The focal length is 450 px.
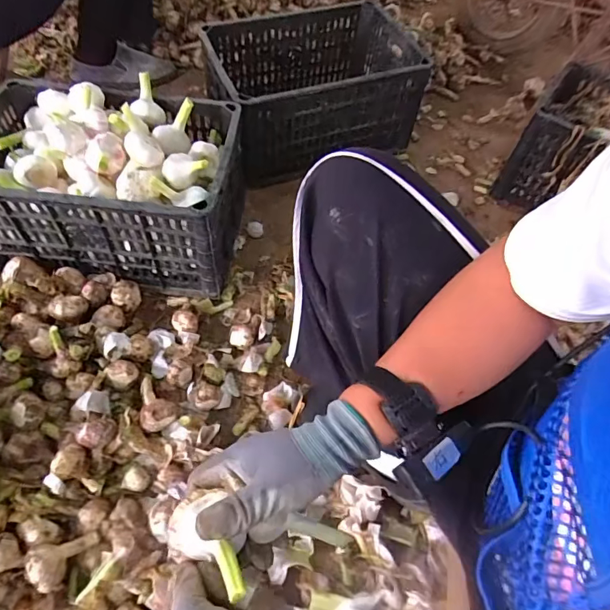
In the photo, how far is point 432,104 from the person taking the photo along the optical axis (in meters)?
1.30

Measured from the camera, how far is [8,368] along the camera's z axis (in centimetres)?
65.6

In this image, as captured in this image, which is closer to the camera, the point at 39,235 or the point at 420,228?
the point at 420,228

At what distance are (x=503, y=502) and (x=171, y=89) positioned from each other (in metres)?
1.29

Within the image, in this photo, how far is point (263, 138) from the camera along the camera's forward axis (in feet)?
3.21

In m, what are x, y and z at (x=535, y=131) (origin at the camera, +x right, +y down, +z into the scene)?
(0.484, -0.369, 0.940)

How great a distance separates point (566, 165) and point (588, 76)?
294 mm

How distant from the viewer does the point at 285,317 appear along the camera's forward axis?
835 millimetres

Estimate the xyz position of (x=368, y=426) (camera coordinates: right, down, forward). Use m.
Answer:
(0.048, 0.093, 0.351)

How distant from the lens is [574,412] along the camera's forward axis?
9.60 inches

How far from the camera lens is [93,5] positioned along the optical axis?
3.993 feet

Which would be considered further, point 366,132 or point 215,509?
point 366,132

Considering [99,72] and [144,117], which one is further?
[99,72]

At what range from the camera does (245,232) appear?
37.23 inches

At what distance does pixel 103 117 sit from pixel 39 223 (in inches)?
8.20

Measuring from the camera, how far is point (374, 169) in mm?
438

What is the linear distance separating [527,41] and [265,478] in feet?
5.76

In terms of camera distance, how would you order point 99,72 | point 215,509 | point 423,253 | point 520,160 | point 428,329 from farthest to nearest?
point 99,72, point 520,160, point 423,253, point 428,329, point 215,509

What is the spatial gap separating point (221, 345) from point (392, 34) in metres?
0.88

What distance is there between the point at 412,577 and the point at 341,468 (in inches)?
13.69

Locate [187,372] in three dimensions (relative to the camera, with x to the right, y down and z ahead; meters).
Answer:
(-0.195, 0.108, 0.740)

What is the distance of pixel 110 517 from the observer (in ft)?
1.96

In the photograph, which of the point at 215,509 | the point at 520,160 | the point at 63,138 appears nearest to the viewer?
the point at 215,509
